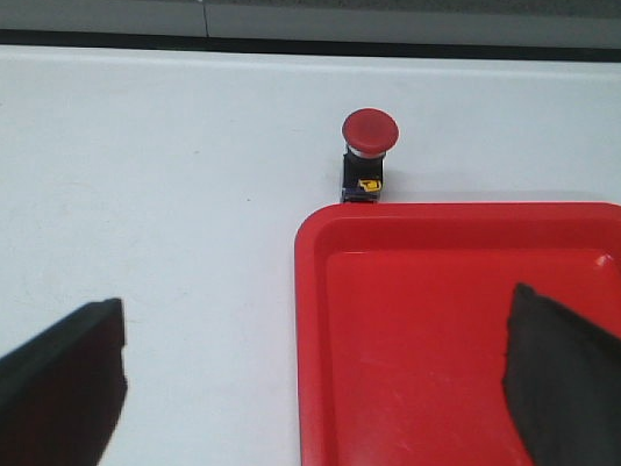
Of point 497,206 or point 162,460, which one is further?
point 497,206

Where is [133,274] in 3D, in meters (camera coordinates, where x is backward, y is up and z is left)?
(-0.408, -0.029, 0.126)

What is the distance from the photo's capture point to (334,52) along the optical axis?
0.538 meters

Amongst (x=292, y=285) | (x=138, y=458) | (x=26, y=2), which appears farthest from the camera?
(x=26, y=2)

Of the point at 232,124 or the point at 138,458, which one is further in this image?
the point at 232,124

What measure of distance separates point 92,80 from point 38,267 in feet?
0.597

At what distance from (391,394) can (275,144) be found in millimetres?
220

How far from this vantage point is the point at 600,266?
43.0 centimetres

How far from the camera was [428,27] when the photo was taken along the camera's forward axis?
1.684 feet

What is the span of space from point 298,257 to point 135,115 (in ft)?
0.672

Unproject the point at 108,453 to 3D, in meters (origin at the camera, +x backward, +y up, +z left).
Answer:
(-0.349, -0.131, 0.120)

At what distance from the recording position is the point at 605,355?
0.079 m

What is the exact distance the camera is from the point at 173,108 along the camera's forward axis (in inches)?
19.21

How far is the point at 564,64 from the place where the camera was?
0.541m

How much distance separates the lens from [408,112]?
502mm

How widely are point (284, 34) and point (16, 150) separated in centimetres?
24.8

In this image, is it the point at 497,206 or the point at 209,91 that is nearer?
the point at 497,206

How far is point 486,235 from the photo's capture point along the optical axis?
42.2 cm

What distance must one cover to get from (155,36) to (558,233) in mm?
390

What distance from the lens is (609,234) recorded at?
429 millimetres

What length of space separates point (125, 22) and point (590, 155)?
0.421 meters

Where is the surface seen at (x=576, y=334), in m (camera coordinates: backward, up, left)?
(-0.085, -0.015, -0.039)

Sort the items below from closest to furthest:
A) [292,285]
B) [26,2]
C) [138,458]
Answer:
[138,458] < [292,285] < [26,2]
